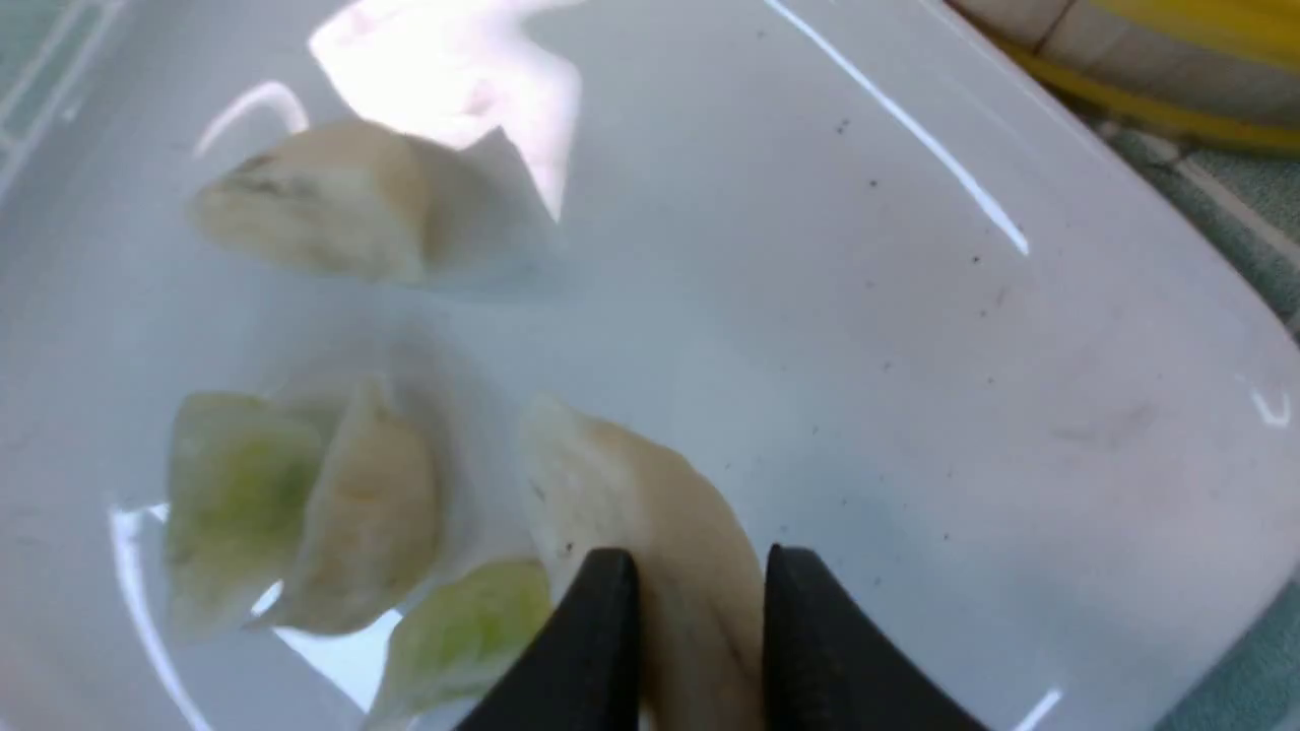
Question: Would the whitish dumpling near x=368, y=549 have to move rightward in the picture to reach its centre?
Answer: yes

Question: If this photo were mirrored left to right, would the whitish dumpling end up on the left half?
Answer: no

